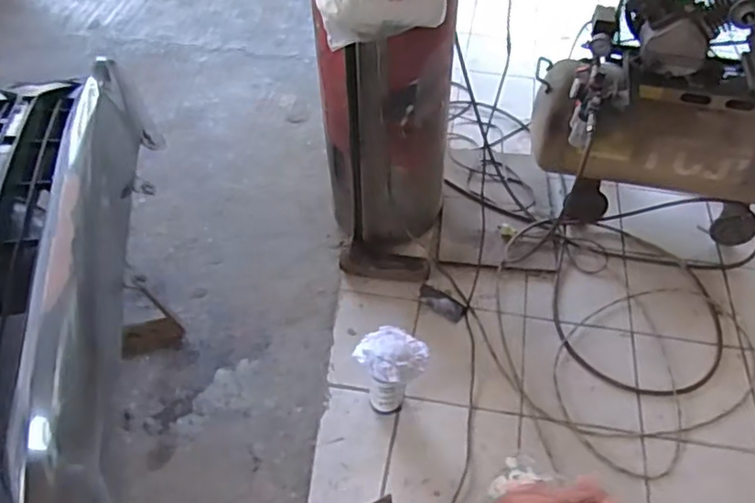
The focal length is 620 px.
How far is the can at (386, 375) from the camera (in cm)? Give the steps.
Endpoints: (415, 337), (373, 409)
True span ≈ 20.1 cm
Span in pixels = sqrt((415 - 373)^2 + (409 - 337)^2) = 83 px
Distance from the camera = focal length * true span / span in pixels = 620 * 20.1 / 83 = 150.1 cm
